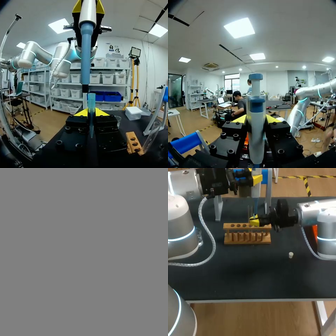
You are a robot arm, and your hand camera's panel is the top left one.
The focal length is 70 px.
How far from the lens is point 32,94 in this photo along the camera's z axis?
2.812 meters

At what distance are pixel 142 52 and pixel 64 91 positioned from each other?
2935mm

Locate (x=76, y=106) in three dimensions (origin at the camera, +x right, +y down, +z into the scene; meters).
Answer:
(-0.229, 0.640, 2.100)

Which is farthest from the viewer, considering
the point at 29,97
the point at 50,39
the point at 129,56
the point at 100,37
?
the point at 29,97

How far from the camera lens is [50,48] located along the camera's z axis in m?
2.816

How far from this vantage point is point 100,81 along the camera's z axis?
1.841 meters

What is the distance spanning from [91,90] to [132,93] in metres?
1.282

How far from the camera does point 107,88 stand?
2.247 metres

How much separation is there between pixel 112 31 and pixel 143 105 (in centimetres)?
272.7

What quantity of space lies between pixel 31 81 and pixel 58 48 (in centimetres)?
297.1

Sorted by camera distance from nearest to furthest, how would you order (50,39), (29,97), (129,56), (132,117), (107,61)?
(132,117) < (129,56) < (107,61) < (50,39) < (29,97)

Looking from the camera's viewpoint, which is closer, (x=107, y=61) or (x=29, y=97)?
(x=107, y=61)

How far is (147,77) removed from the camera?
6.005 feet

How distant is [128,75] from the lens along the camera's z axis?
75.26 inches

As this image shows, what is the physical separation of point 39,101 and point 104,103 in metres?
2.411

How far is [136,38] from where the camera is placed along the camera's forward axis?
5.827 feet

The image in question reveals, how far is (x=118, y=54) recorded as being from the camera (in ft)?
6.824

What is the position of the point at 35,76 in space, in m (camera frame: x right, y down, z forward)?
(-2.015, -0.285, 2.538)

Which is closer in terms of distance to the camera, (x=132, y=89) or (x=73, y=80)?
(x=132, y=89)

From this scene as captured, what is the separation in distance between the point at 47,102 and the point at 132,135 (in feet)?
8.949

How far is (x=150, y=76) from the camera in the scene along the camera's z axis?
1.797 metres

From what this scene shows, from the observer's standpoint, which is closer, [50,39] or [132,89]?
[132,89]

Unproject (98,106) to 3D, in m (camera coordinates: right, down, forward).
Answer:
(0.409, 0.633, 2.037)
